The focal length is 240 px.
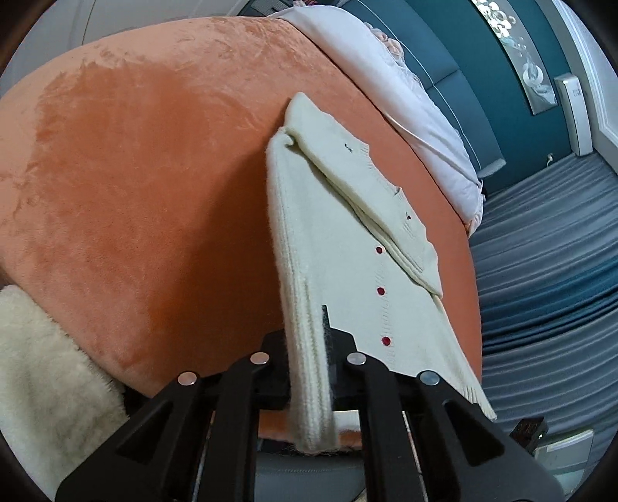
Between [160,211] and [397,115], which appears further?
[397,115]

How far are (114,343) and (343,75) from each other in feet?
3.305

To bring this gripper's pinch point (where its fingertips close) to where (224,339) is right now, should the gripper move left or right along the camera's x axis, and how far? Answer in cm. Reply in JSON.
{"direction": "left", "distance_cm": 7.2}

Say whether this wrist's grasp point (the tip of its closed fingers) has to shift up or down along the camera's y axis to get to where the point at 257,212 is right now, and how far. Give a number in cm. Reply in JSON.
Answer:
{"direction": "up", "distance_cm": 7.7}

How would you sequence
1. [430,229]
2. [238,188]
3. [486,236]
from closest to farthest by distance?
[238,188] → [430,229] → [486,236]

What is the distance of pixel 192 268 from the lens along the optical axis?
18.8 centimetres

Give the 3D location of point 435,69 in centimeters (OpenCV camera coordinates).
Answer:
(95.1, -135.8, 119.1)

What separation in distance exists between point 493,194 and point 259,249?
2.767 meters

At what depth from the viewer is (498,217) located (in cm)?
179.9

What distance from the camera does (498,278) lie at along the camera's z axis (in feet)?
4.953

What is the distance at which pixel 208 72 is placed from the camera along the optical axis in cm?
26.4

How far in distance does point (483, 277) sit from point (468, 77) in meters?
1.675

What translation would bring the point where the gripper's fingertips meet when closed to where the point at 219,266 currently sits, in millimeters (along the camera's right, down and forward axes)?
(-80, -21, 76)

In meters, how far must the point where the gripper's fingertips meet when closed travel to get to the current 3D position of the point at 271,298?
0.112

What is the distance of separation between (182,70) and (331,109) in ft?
1.220

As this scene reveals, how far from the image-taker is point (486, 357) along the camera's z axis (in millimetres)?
1218

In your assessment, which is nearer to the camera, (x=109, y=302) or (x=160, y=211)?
(x=109, y=302)

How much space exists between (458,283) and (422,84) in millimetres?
1468

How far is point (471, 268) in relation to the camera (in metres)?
1.262

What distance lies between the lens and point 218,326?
0.188m

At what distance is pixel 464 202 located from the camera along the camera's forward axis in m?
1.285

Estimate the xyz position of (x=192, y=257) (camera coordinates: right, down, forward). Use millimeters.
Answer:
(-100, 5, 191)

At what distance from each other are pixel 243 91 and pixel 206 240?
0.261m

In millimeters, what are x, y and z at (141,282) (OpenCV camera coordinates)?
(-130, 25, 153)

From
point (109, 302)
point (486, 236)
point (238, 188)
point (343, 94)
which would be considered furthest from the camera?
point (486, 236)

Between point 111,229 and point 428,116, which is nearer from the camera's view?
point 111,229

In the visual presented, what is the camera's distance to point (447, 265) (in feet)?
2.522
